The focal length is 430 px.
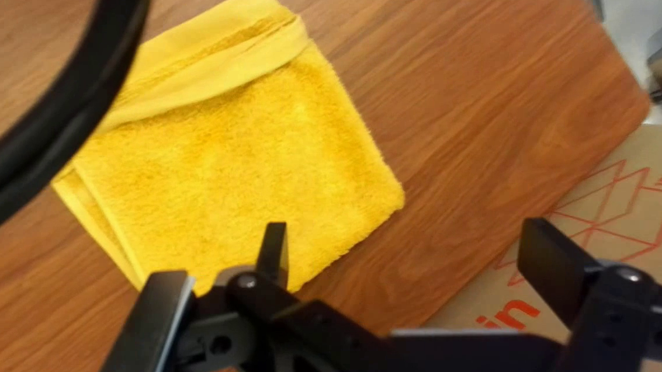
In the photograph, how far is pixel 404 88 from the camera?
0.305m

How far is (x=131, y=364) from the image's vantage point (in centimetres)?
8.3

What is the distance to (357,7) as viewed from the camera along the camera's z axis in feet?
0.978

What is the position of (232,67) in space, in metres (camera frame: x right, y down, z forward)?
(-0.061, -0.074, 0.268)

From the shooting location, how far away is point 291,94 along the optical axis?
28.2 cm

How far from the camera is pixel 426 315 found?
1.018 ft

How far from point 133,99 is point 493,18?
25.8cm

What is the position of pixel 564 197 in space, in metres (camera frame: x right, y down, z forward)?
(0.187, 0.009, 0.342)

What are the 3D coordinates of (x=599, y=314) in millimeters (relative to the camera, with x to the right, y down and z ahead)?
(56, 27, 88)

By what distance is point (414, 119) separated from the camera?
0.307 m

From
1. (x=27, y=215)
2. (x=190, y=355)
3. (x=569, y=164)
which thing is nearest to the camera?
(x=190, y=355)

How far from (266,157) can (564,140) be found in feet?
0.765

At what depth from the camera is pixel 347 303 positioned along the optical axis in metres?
0.296

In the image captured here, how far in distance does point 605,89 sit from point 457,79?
133mm

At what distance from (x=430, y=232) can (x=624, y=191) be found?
0.144 meters

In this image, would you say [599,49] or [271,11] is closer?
[271,11]

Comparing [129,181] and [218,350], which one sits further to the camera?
[129,181]

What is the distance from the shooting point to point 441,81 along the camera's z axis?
31.1 centimetres

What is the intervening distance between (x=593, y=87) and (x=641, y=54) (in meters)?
1.164

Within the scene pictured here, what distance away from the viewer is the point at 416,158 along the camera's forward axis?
12.11 inches

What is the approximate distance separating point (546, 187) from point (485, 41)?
12.1cm

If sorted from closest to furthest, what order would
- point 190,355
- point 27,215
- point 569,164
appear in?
point 190,355 → point 27,215 → point 569,164

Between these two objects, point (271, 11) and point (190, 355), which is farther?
point (271, 11)
